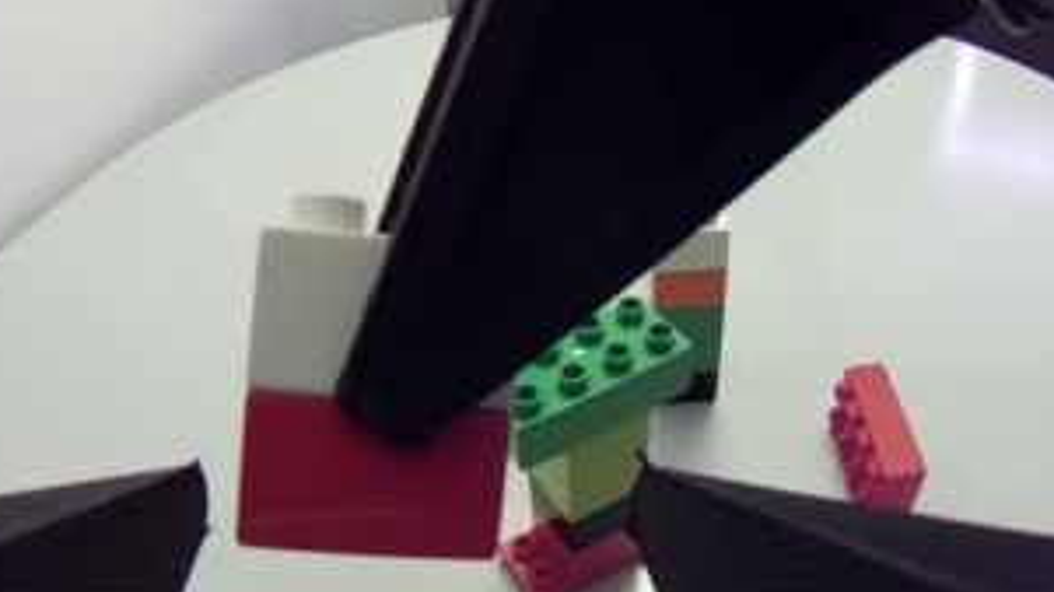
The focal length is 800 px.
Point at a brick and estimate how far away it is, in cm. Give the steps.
Pixel: (362, 495)
Edges: (243, 466), (501, 486)
Size in pixels = √((501 − 243)² + (486 − 466)²) = 259 px
True size ≈ 3.1 cm
Distance = focal length × true size / size in pixels = 800 × 3.1 / 259 = 9.6 cm
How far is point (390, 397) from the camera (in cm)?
8.6
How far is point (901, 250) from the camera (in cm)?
40.5
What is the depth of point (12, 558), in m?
0.063
